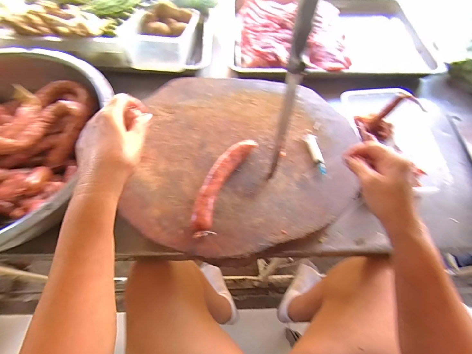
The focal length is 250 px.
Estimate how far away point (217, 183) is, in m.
0.395
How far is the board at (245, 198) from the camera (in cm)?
46.3
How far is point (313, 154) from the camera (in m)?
0.449
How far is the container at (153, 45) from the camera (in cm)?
65.1
